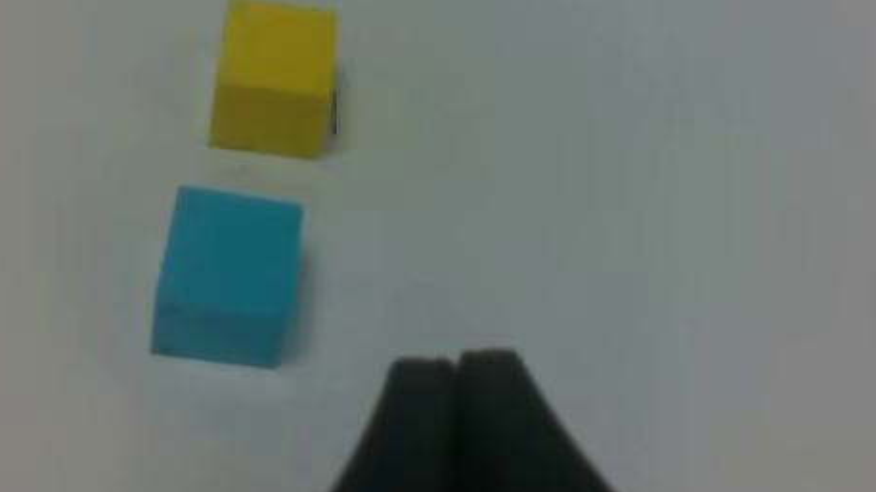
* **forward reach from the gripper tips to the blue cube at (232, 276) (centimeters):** 20.8
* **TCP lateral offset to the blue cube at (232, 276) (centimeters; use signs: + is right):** -4.9
